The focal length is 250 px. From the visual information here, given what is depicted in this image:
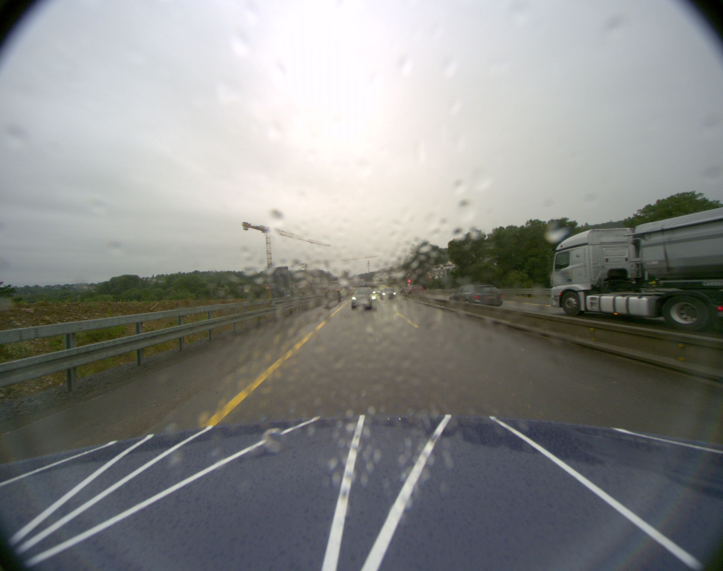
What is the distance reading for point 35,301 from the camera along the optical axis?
34.6 ft

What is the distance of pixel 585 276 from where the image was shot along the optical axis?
10304 millimetres

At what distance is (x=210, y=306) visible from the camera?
2080 cm

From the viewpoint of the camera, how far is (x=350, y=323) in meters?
11.6

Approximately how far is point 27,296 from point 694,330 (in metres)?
102

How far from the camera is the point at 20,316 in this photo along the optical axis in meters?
9.31

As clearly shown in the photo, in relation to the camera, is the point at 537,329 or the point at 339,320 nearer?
the point at 537,329

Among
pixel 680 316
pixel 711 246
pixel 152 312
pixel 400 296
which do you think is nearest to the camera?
pixel 711 246

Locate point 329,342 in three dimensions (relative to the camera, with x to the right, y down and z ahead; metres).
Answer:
(-1.04, 1.66, 7.74)

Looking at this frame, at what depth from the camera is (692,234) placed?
695cm

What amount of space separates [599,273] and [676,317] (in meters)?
2.80

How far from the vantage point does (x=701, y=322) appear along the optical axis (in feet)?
22.3

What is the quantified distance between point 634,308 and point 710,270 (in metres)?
2.02

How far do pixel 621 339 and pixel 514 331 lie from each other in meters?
3.38

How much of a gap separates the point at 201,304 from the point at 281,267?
8.67 metres

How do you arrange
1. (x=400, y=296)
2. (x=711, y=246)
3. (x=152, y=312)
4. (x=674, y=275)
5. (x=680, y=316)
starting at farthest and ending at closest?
(x=400, y=296) > (x=152, y=312) > (x=674, y=275) > (x=680, y=316) > (x=711, y=246)

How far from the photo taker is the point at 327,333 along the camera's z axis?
9288 millimetres

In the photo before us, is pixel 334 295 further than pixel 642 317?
Yes

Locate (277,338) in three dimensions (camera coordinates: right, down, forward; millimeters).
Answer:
(-2915, 1724, 8659)

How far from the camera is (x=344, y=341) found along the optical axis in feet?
25.4

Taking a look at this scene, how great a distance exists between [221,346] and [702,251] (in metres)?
13.8

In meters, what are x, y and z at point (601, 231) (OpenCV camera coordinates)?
(9.11, -2.16, 9.68)

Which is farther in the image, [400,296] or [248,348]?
[400,296]
